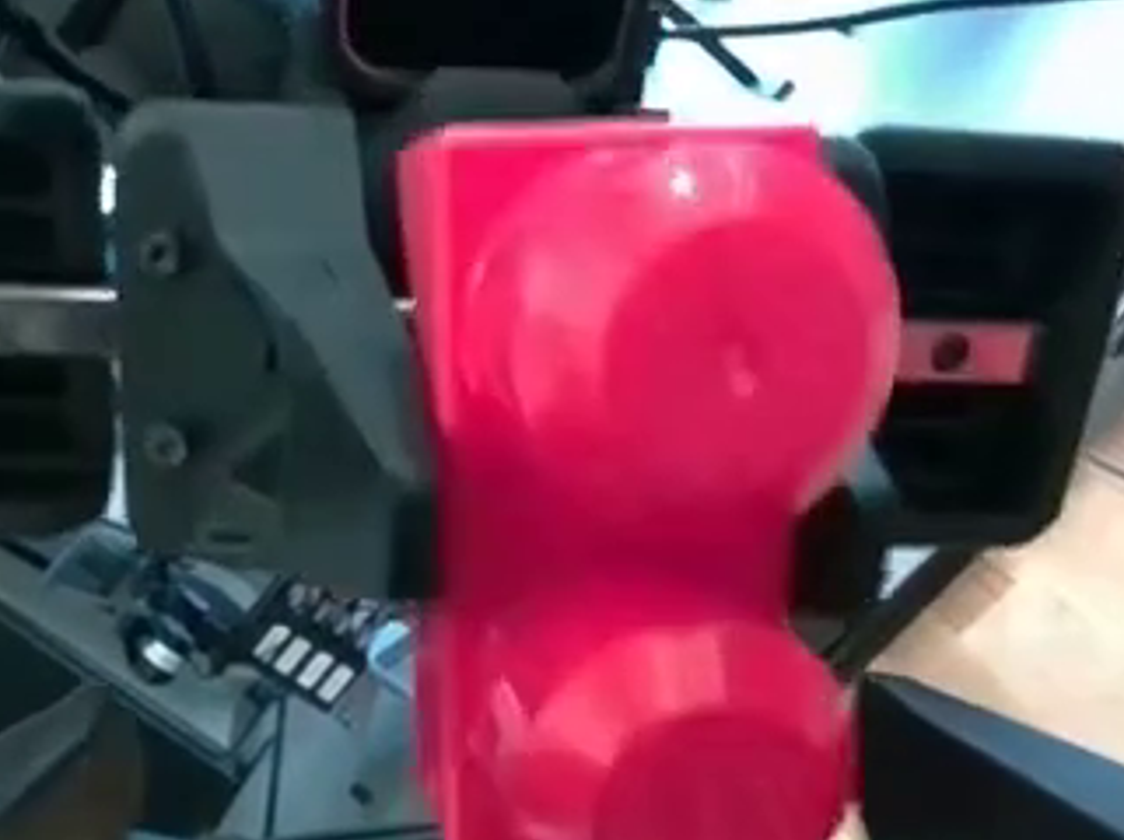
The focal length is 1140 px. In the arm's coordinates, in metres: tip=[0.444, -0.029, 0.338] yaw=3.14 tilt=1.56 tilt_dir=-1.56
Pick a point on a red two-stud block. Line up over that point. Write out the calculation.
Red two-stud block: pixel (653, 288)
Where the gripper would land: (521, 745)
Offset right in the picture ≈ 0.040 m
Offset up in the picture ≈ -0.018 m, ignoring height (the point only appears above the landing spot because of the viewpoint)
Picture right, in the arm's axes = (cos(yaw), sin(yaw)) = (cos(3.14), sin(3.14)) = (-1.000, 0.002)
Picture up, in the arm's axes = (-sin(yaw), cos(yaw)) = (-0.002, -1.000)
Move = offset right × picture right + offset up × picture up = 0.040 × (-1.000, 0.002) + (-0.018) × (-0.002, -1.000) = (-0.040, 0.018) m
Target = tip + move = (0.444, -0.029) + (-0.040, 0.018) = (0.404, -0.011) m
Length of the move = √((-0.040)² + 0.018²) = 0.044 m
Lined up before the move (within 0.02 m)? 0.044 ≥ 0.02, so no
